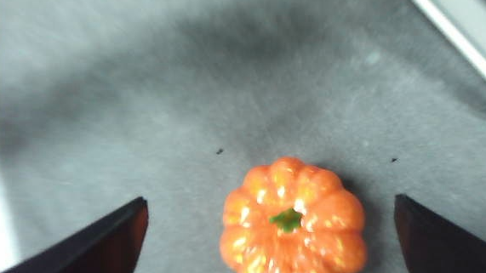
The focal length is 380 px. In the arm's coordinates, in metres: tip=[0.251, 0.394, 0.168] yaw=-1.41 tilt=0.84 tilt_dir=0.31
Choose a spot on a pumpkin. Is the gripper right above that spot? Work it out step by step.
Pumpkin: at (293, 231)
Where the gripper would land: (297, 245)
Error right in the image ≈ -0.002 m
Error up in the image ≈ 0.007 m
Image right, in the arm's axes = (cos(yaw), sin(yaw)) = (cos(-1.41), sin(-1.41)) = (0.160, -0.987)
Image up, in the arm's axes = (-sin(yaw), cos(yaw)) = (0.987, 0.160)
Move = error right × image right + error up × image up = -0.002 × (0.160, -0.987) + 0.007 × (0.987, 0.160) = (0.007, 0.003) m
Goal = tip + move = (0.251, 0.394) + (0.007, 0.003) = (0.258, 0.397) m
Length of the move = √(0.007² + 0.003²) = 0.008 m
Lined up (within 0.02 m)? 0.008 < 0.02, so yes
